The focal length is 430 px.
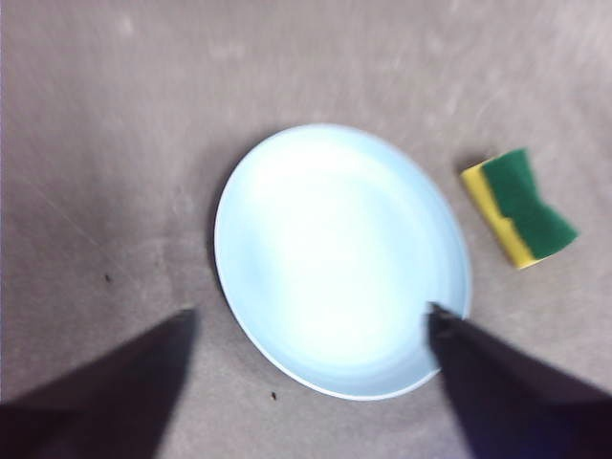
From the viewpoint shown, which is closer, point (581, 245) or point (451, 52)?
point (581, 245)

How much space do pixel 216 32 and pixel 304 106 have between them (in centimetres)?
9.6

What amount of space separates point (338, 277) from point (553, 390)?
242 mm

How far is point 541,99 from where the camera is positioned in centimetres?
53.4

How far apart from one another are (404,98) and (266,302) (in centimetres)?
26.0

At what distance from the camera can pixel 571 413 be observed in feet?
0.235

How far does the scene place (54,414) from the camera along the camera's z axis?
0.070 meters

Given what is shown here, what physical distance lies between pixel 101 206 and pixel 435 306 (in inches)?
9.91

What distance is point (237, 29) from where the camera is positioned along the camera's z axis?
38.1cm

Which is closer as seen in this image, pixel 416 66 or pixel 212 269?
pixel 212 269

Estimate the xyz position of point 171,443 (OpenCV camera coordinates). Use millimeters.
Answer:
(-79, 119, 245)

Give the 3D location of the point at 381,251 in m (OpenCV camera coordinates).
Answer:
(0.054, 0.017, 0.345)

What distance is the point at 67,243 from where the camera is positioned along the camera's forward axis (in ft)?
0.858

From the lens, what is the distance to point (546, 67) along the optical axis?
568 mm

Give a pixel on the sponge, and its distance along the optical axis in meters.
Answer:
(522, 206), 0.400 meters

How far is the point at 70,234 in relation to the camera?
10.38 inches

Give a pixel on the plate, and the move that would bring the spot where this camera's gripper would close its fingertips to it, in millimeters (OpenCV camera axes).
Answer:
(338, 258), offset (19, -5, 195)

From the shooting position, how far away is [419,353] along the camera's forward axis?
1.046 feet

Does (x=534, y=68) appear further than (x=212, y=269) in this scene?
Yes
